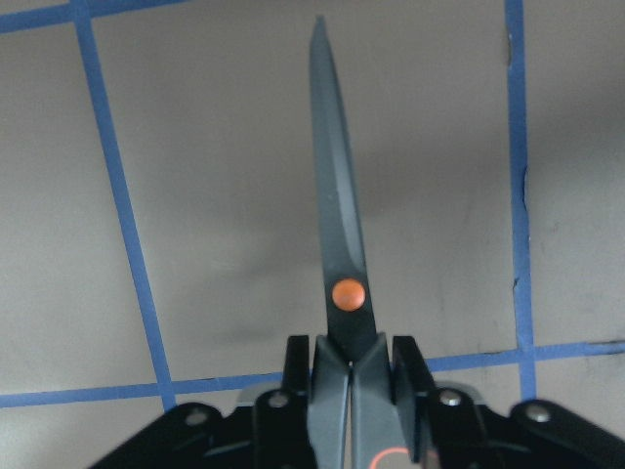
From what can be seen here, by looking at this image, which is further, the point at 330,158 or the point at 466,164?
the point at 466,164

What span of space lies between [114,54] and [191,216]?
10.5 cm

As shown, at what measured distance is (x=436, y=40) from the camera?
0.26 metres

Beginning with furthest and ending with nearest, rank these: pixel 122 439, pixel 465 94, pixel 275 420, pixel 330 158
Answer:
pixel 122 439 > pixel 465 94 > pixel 330 158 > pixel 275 420

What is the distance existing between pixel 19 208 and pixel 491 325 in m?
0.31

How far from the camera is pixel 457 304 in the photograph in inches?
11.36

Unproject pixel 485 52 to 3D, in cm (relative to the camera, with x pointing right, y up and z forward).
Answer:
(9.6, 10.3, 25.6)

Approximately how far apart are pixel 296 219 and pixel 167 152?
3.50 inches

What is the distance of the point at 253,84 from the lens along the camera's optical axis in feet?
0.87

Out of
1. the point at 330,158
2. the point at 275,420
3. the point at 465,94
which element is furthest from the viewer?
the point at 465,94

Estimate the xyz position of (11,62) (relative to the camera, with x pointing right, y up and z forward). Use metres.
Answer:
(-0.184, 0.103, 0.271)

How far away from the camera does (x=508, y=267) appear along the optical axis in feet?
0.92

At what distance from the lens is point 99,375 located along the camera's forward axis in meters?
0.32

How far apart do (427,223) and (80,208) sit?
8.65 inches

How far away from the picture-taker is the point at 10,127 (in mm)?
280

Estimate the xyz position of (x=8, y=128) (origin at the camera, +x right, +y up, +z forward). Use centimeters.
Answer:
(-19.2, 6.5, 28.0)

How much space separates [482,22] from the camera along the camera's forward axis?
0.829 feet

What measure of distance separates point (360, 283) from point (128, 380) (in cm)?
24.4

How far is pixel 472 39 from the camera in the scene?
255 millimetres

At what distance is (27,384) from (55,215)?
128 millimetres

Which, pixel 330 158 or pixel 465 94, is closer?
pixel 330 158

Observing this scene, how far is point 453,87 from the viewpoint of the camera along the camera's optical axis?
26.1 cm

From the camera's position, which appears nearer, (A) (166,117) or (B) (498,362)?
(A) (166,117)
